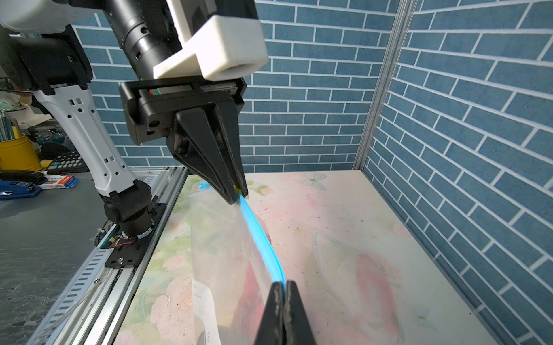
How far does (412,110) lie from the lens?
1.953 feet

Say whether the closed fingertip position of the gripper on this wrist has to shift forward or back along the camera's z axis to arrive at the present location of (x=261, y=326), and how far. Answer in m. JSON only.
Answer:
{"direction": "back", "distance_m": 0.027}

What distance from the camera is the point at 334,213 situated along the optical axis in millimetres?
627

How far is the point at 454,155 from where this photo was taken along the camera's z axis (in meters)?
0.476

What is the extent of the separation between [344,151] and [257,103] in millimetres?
413

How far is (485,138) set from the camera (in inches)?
16.22

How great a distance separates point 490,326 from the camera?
41.2cm

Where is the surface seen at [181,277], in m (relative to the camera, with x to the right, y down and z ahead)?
(-0.224, 0.204, 0.438)

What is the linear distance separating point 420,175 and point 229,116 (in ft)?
2.019

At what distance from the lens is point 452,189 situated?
485 millimetres

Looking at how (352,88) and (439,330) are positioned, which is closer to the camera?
(439,330)

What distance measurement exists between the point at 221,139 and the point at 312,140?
66.3cm

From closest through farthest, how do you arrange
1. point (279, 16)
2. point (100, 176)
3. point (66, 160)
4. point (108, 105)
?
point (100, 176) < point (279, 16) < point (108, 105) < point (66, 160)

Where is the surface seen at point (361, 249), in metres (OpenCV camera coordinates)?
(0.214, 0.173, 0.526)

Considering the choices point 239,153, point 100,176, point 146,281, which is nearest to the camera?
point 239,153

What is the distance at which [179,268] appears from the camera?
0.454 m

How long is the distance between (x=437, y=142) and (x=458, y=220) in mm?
191

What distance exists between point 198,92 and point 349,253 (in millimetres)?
501

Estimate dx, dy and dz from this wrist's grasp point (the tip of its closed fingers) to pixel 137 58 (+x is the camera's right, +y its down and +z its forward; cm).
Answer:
(-10.8, -13.8, 5.4)

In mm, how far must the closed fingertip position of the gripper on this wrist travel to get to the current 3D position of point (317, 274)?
409

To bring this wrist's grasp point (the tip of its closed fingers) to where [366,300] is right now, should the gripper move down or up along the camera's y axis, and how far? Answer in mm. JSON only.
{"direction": "down", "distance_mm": 192}

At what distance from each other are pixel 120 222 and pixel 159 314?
211 mm

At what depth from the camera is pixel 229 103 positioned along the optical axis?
160 millimetres

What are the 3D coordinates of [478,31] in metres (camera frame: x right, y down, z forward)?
(0.422, -0.301, 0.418)

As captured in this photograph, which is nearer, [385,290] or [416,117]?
[385,290]

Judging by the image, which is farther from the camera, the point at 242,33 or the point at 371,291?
the point at 371,291

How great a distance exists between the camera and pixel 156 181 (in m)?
0.693
